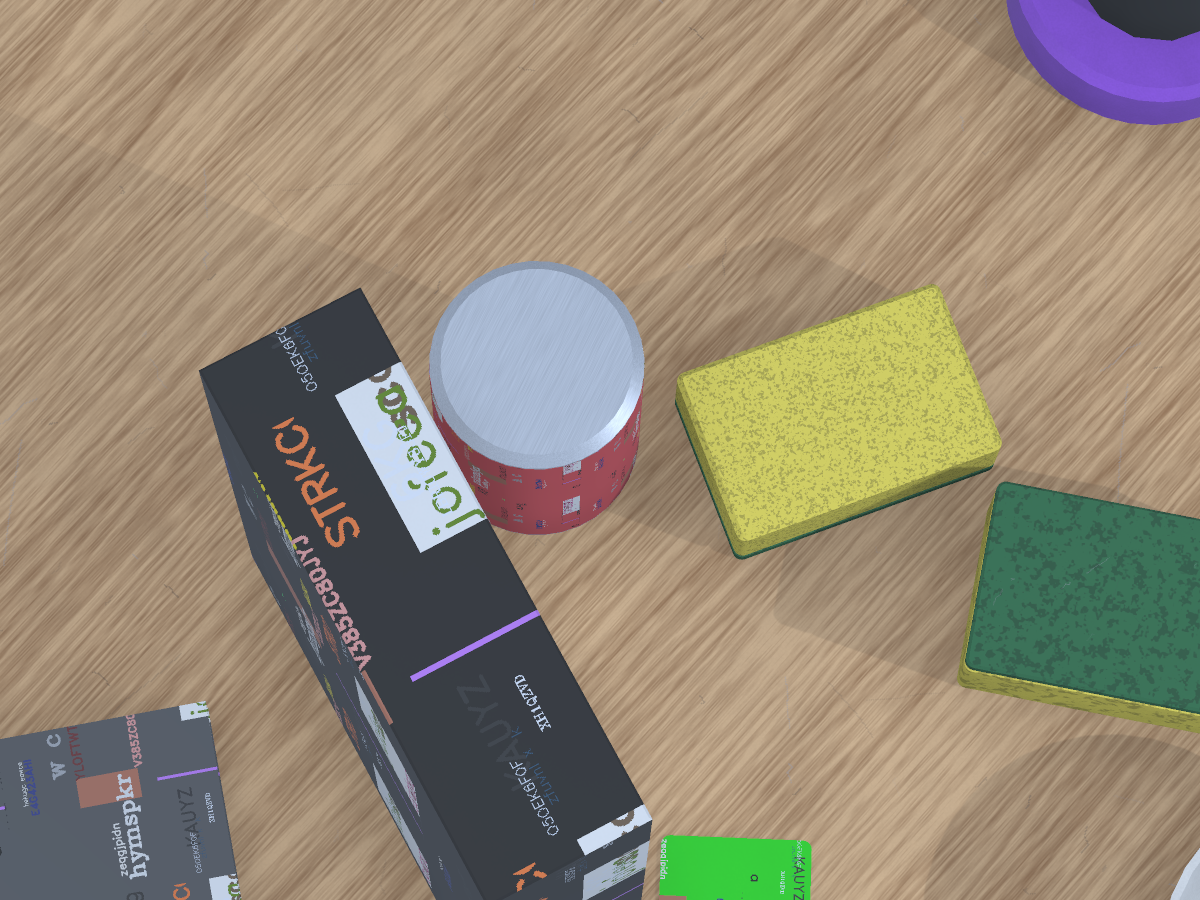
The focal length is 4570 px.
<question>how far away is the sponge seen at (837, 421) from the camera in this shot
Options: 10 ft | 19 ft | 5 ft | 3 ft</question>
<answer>5 ft</answer>
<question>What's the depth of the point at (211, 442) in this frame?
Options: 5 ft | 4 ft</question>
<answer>5 ft</answer>
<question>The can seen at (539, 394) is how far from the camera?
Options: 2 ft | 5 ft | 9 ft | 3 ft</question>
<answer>5 ft</answer>
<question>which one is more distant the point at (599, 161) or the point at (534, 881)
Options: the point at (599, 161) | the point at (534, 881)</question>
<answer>the point at (599, 161)</answer>
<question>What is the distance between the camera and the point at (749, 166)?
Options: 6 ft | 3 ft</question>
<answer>6 ft</answer>
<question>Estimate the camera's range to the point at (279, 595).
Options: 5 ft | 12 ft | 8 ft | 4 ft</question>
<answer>5 ft</answer>
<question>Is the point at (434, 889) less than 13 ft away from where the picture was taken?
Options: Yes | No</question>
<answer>Yes</answer>
